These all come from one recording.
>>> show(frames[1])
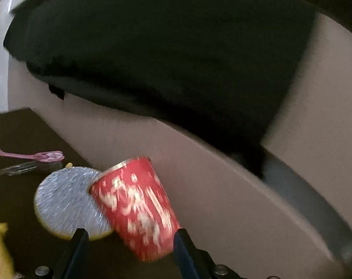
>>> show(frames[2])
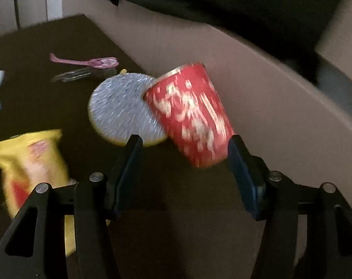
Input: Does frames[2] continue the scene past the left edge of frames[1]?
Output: yes
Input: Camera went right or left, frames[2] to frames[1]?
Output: right
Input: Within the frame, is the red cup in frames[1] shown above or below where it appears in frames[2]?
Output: below
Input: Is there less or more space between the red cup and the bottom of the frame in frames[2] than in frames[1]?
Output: more
